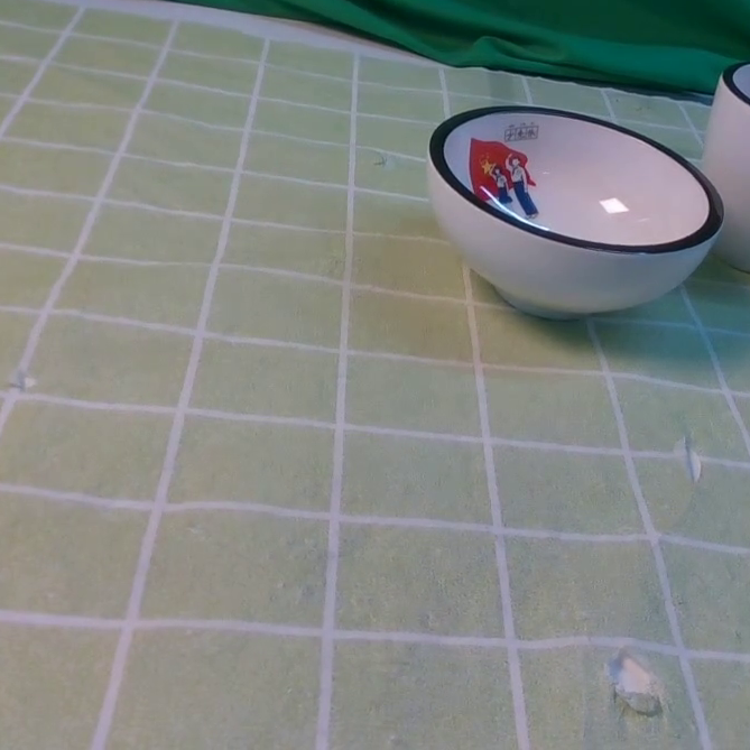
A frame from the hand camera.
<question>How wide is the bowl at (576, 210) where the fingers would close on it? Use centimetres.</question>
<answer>Looks like 10.7 centimetres.</answer>
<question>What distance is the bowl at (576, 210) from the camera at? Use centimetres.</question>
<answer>Estimated at 42.5 centimetres.</answer>
